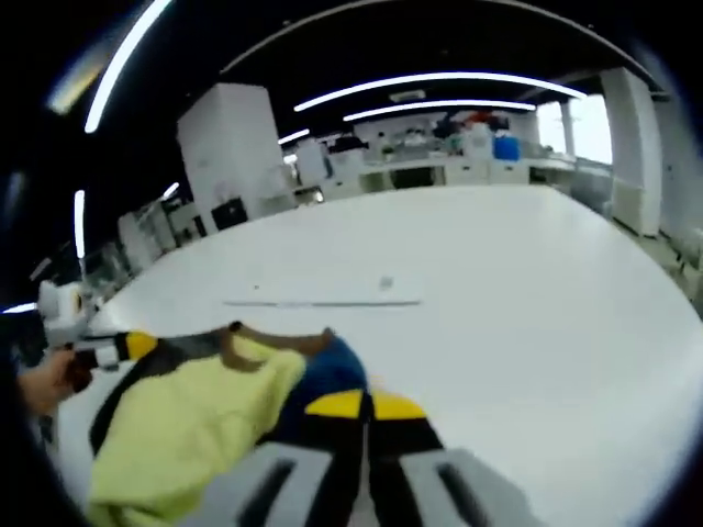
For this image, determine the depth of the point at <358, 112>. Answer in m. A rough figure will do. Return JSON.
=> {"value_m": 4.91}
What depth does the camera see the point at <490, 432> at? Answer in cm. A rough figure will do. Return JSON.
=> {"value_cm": 10}
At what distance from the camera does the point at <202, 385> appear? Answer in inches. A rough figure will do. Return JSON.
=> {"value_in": 6}
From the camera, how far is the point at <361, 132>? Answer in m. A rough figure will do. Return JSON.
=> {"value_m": 5.42}
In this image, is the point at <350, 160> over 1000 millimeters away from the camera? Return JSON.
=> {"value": true}
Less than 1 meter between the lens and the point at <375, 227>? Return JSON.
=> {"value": true}
